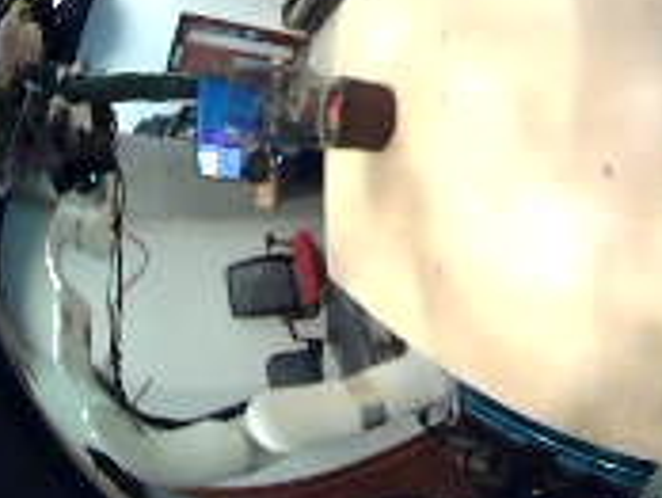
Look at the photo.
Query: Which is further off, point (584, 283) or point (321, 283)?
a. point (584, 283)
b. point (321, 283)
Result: b
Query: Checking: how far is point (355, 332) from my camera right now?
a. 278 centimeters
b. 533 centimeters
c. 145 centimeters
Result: c
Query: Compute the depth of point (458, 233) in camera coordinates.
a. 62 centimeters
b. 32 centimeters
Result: b
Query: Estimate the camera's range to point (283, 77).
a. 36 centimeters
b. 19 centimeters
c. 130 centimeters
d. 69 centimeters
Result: a
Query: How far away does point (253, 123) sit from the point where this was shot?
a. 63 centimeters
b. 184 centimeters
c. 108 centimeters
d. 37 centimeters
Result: d
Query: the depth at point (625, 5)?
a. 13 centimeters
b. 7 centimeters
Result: b
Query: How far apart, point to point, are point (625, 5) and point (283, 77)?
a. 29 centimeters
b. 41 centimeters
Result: b
